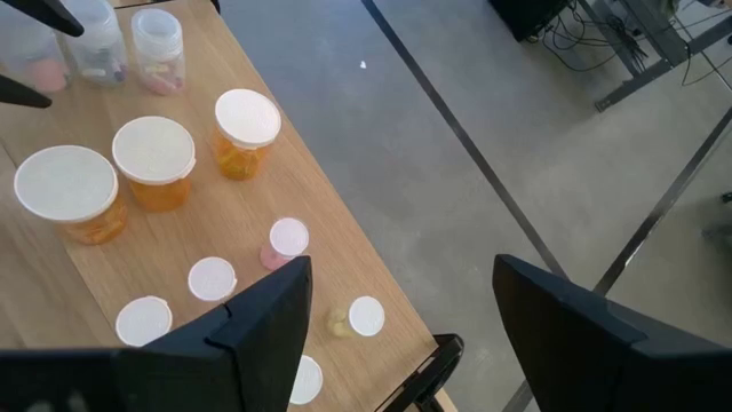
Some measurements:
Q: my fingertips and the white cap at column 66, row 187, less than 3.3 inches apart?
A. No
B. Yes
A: A. No
